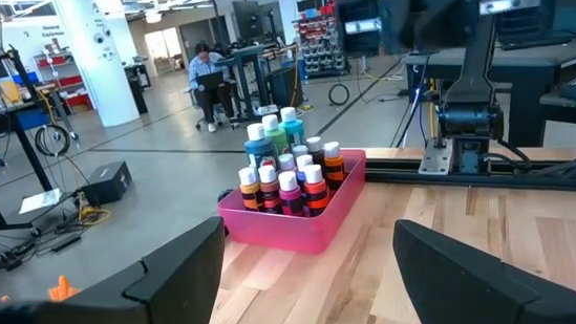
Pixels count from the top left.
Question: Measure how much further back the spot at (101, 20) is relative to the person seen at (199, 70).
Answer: About 73 centimetres further away.

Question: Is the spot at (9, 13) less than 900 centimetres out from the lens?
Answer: Yep.

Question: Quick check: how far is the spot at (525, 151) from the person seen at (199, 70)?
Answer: Roughly 431 centimetres in a straight line.

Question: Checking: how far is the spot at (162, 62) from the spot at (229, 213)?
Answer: Close to 598 centimetres.

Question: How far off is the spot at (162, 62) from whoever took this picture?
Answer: It's about 584 centimetres away.

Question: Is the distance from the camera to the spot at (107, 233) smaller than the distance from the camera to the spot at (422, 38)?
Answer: Nope.

